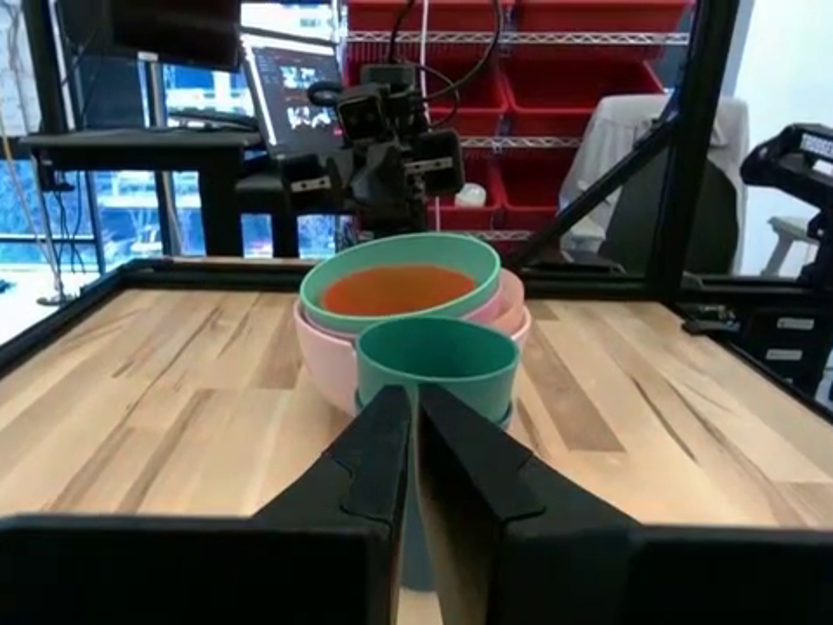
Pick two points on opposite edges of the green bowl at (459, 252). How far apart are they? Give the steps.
Real span ≈ 15.1 cm
Edge pixels: (300, 297), (499, 265)
Span in pixels = √((499 - 300)² + (297 - 265)²) = 202 px
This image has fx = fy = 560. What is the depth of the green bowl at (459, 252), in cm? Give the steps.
Depth = focal length × real span / span in pixels = 560 × 15.1 / 202 = 41.9 cm
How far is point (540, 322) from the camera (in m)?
0.672
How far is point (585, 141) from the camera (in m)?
1.863
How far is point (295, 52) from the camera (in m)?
1.251
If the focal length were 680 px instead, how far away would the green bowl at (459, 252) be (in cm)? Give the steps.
Depth = focal length × real span / span in pixels = 680 × 15.1 / 202 = 50.8 cm
